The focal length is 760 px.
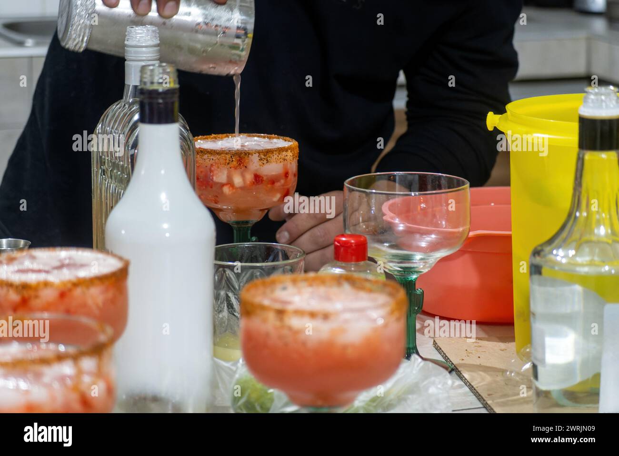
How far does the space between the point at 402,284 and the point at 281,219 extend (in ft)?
1.37

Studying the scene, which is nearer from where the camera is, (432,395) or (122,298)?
(122,298)

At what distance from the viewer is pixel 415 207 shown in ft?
2.55

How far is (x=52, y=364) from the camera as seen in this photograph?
1.41 feet

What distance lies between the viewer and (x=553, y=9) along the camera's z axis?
3.10m

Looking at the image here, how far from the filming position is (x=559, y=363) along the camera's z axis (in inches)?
24.5

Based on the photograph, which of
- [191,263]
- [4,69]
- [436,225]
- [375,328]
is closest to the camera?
[375,328]

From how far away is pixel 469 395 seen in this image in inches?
28.3

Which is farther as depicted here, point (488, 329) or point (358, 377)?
point (488, 329)

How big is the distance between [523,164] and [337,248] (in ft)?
0.67

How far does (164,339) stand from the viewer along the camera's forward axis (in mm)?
576

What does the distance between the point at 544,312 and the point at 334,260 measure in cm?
24

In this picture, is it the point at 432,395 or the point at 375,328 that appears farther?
the point at 432,395

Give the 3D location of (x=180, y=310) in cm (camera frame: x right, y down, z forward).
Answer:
(-10, 6, 58)

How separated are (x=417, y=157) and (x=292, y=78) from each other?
26 cm

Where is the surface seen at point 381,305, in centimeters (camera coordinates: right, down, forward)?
(5, 5, 49)

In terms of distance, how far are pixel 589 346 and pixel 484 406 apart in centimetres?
12

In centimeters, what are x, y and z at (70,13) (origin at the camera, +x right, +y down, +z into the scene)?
(-25, -23, 80)

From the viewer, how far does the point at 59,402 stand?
0.44 meters

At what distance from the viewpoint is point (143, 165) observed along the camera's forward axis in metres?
0.59

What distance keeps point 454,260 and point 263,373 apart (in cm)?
46

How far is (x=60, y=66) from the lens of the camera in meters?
1.40

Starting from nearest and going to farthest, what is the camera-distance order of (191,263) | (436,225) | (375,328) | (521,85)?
(375,328) < (191,263) < (436,225) < (521,85)
